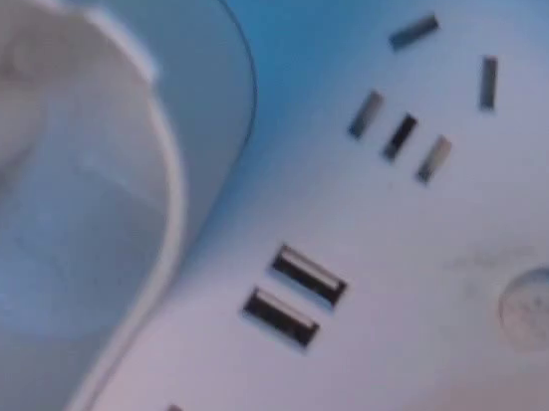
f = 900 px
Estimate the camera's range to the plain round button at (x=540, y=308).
14.0 cm
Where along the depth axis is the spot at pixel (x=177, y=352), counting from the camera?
15.0 cm
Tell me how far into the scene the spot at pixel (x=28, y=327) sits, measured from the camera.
15.4 cm
